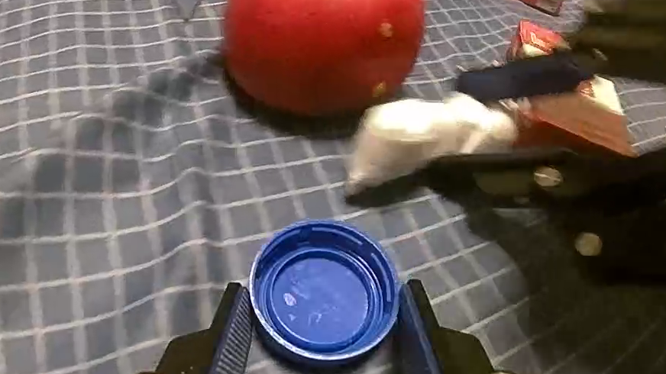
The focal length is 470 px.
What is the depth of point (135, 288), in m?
0.118
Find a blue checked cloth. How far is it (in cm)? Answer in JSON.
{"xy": [55, 177], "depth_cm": 12.9}
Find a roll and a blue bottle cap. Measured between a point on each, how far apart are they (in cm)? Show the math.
Roll: pixel (421, 131), depth: about 14.4 cm
Blue bottle cap: pixel (322, 293), depth: about 12.4 cm
Gap across the image: about 5.5 cm
Depth gap = 14.4 - 12.4 = 2.0 cm
Straight-line distance = sqrt(gap across the image^2 + depth gap^2) = sqrt(5.5^2 + 2.0^2) = 5.9 cm
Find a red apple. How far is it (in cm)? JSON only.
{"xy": [322, 17], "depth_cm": 14.9}
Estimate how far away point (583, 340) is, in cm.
14.0
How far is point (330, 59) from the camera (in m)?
0.155
